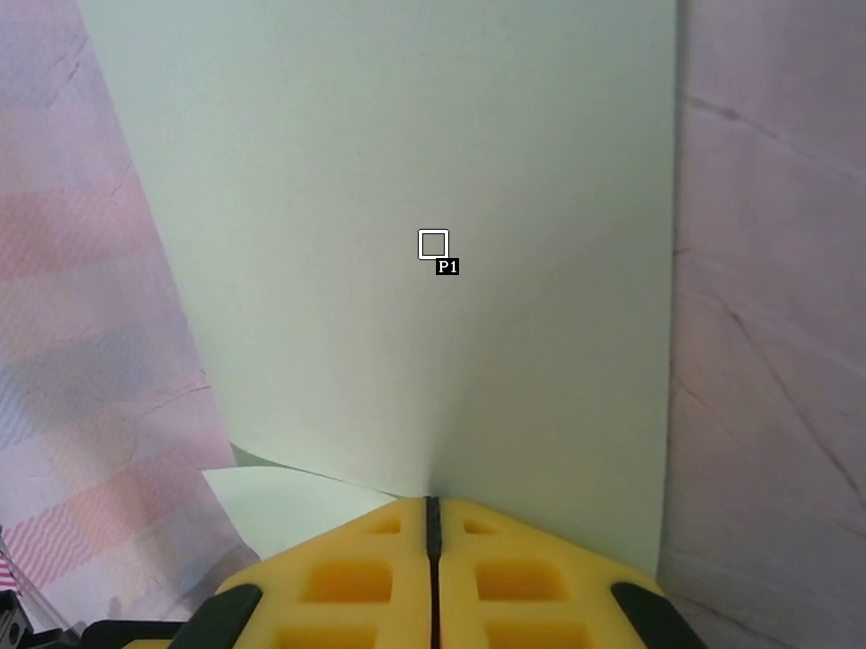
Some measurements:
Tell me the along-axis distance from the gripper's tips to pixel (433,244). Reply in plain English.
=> Pixel (433,244) is 0.2in ahead.
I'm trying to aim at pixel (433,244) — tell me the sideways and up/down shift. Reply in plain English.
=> I'd say 0.0in to the left and 2.0in up.
